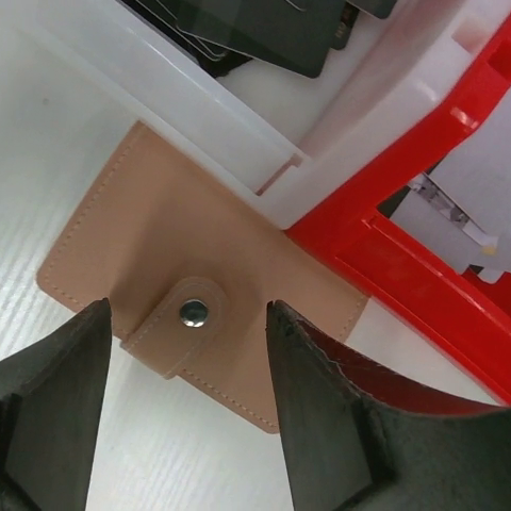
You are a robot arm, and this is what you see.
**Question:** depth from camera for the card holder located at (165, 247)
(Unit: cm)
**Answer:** about 16 cm

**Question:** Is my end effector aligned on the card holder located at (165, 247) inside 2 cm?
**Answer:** yes

